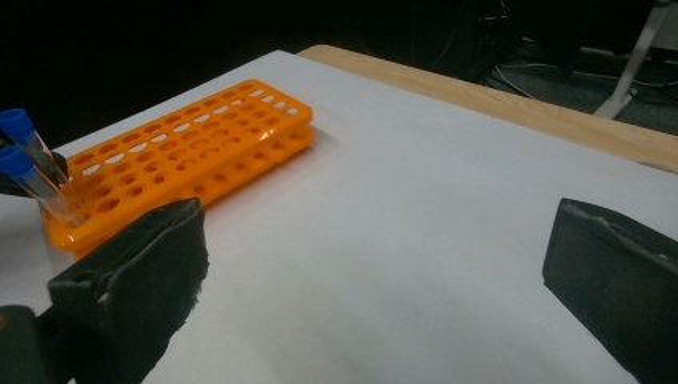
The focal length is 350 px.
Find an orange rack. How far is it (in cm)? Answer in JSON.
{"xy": [195, 152], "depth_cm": 31.4}
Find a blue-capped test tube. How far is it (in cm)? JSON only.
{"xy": [18, 167], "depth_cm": 21.7}
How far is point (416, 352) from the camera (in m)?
0.21
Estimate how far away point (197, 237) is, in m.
0.08
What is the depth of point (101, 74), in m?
0.91
